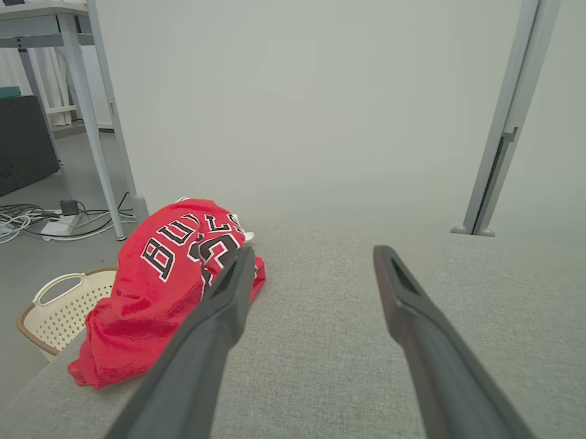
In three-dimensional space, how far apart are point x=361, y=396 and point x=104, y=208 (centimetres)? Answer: 170.6 cm
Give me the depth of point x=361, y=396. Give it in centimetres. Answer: 22.1 cm
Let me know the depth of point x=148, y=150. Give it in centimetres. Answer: 91.8 cm
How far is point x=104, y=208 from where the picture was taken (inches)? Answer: 62.6 in
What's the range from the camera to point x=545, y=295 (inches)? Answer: 12.1 in
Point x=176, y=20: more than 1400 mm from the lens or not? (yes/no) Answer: no
